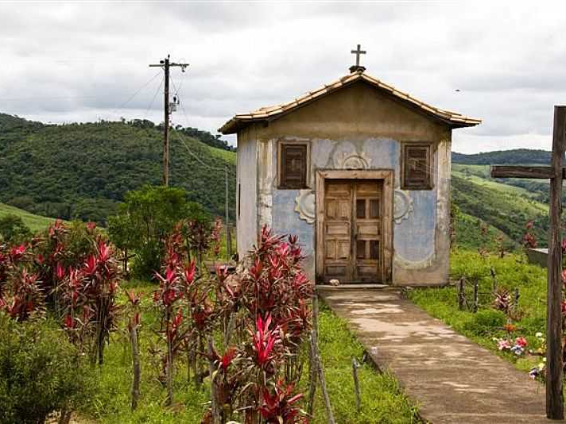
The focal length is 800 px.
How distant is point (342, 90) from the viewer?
572 inches

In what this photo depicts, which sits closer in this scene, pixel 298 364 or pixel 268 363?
pixel 268 363

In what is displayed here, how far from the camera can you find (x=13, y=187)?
43.1 m

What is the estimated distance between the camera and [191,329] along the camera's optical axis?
802cm

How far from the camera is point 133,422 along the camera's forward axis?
24.0ft

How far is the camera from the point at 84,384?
7.12 metres

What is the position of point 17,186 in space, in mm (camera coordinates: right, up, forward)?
(-14255, 1347, 43040)

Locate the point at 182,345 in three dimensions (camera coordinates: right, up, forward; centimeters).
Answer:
(-110, -147, 878)

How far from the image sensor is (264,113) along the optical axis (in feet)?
46.2

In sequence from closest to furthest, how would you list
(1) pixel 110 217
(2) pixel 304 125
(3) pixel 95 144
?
1. (2) pixel 304 125
2. (1) pixel 110 217
3. (3) pixel 95 144

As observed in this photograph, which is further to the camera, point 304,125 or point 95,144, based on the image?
point 95,144

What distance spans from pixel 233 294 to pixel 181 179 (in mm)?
34463

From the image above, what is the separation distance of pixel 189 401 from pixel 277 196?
704 cm

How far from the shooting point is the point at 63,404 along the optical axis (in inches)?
271

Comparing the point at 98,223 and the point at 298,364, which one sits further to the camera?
the point at 98,223

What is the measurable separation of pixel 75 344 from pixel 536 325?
6.66 metres

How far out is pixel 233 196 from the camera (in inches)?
1577

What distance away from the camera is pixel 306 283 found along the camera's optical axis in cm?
848

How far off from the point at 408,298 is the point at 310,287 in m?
5.46

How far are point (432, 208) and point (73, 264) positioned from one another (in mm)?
6739

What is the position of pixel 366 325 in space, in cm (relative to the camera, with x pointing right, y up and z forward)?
(120, -162, 1140)

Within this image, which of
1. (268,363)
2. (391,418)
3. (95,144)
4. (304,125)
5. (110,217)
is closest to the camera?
(268,363)

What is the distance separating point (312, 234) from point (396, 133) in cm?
242
